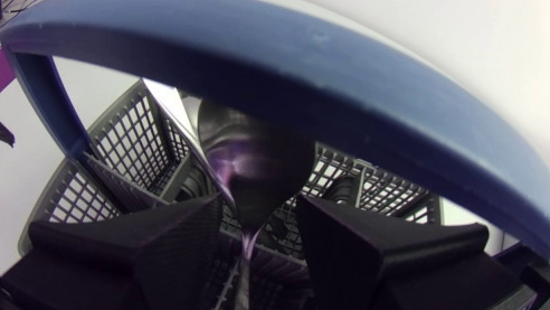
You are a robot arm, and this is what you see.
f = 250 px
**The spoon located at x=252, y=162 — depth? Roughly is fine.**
Around 11 centimetres

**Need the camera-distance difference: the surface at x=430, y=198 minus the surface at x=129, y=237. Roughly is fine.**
Around 9 centimetres

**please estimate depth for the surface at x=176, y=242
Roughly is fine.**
Around 7 centimetres

